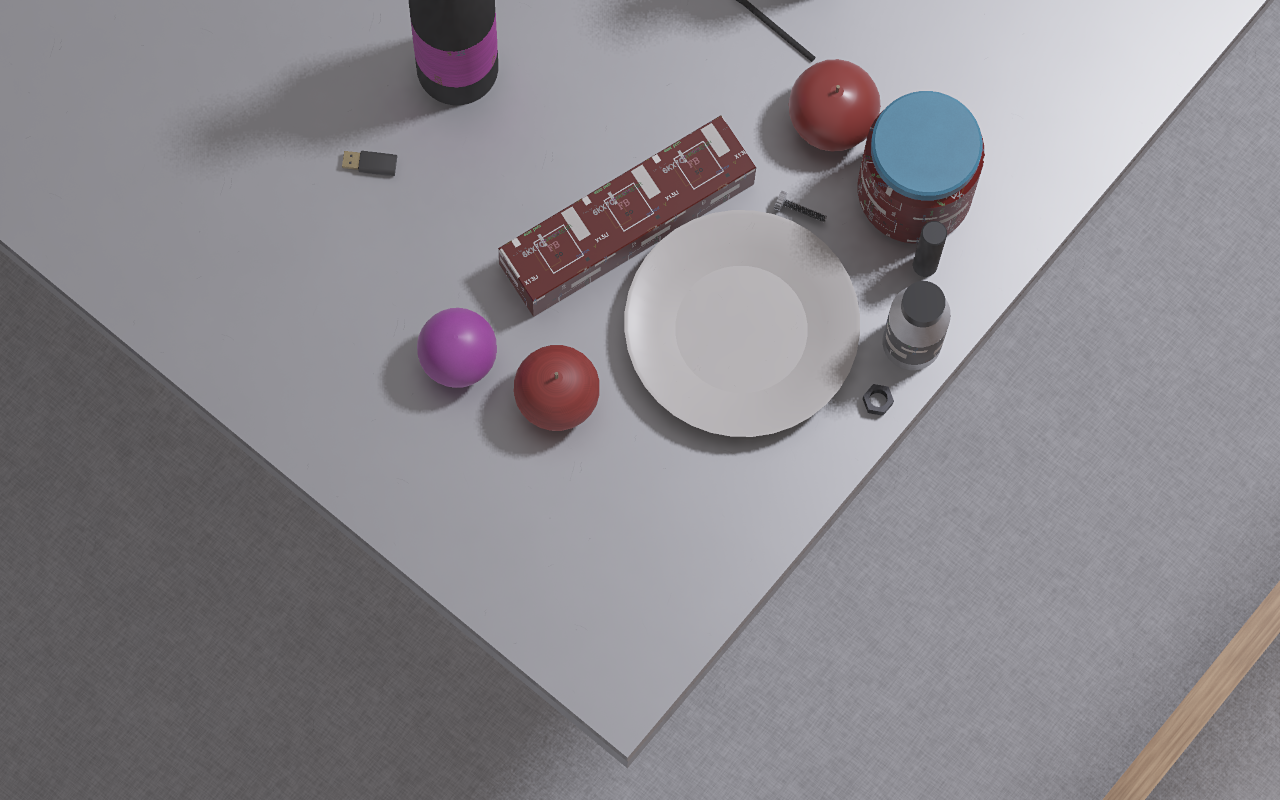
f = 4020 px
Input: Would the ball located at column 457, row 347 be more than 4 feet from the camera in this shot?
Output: yep
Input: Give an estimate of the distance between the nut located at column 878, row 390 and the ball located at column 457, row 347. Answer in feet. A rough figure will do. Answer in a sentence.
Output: The actual distance between the nut located at column 878, row 390 and the ball located at column 457, row 347 is close to 1 foot.
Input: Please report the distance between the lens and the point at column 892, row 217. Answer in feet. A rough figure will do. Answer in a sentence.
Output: From the lens, the point at column 892, row 217 is about 9 feet away.
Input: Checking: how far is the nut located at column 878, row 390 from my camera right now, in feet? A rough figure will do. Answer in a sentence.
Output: From the viewpoint of this photo, the nut located at column 878, row 390 is 9 feet away.
